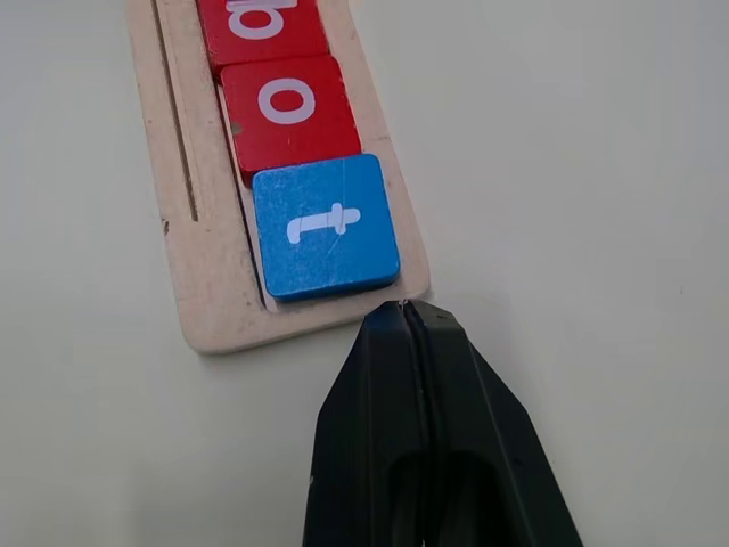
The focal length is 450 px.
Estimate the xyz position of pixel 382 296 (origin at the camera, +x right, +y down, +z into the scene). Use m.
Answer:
(0.006, 0.005, 0.109)

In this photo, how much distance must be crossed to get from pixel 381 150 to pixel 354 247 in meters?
0.034

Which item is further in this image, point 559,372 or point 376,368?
point 559,372

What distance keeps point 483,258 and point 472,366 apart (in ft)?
0.181

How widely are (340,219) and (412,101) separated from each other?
1.83 inches

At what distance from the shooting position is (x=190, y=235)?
0.108m

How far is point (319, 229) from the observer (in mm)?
104

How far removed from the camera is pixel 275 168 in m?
0.108

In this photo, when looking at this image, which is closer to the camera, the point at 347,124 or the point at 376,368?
the point at 376,368

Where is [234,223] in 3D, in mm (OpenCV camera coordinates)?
(-30, -12, 109)

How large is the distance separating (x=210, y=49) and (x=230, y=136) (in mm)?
26

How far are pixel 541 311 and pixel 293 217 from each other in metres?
0.072

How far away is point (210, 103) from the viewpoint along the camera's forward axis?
11.7 cm

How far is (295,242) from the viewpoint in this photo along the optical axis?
0.102 m

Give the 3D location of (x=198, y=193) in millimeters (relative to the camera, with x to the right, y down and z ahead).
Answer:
(-39, -20, 111)

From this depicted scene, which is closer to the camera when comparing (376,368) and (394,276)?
(376,368)

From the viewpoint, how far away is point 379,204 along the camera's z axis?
108 millimetres

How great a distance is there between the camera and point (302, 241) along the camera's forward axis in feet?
0.336

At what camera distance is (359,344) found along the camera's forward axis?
76 millimetres

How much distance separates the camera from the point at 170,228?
108mm

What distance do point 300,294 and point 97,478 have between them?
6.3 cm
